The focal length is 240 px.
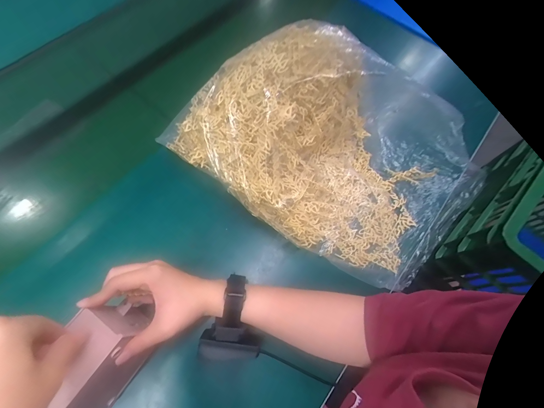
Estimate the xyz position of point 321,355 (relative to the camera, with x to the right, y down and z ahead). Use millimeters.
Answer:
(61, 183, 295)

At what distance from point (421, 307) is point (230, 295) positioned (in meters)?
0.211

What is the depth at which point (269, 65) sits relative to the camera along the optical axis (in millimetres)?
319

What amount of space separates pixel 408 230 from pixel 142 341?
39.2 cm

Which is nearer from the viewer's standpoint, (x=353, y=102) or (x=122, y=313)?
(x=122, y=313)

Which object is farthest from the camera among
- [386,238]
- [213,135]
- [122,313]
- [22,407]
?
[386,238]

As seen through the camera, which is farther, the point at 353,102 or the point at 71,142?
the point at 71,142

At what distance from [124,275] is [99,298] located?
2.9 cm

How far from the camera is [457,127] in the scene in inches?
13.04

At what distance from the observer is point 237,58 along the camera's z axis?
343 millimetres

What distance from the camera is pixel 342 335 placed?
280 millimetres

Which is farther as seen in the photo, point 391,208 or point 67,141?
point 67,141

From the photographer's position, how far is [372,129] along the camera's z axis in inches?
16.62

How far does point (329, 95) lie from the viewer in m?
0.370

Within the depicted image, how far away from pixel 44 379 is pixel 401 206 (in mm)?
451

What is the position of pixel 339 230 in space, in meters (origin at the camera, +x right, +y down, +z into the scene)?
(0.103, 0.041, 0.372)

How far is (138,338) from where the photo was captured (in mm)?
250

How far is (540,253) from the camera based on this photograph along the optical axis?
11.70 inches

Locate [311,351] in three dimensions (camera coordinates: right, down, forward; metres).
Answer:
(0.047, 0.179, 0.296)

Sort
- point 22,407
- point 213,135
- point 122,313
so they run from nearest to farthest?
point 22,407, point 122,313, point 213,135

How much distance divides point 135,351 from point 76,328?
5.9 cm

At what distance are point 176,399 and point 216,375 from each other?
53mm

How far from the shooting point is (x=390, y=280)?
353mm
